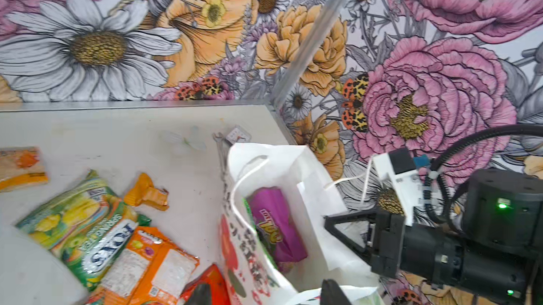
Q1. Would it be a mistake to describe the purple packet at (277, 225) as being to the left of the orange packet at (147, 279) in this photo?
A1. yes

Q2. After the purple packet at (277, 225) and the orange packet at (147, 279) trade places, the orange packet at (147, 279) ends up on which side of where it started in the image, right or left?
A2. right

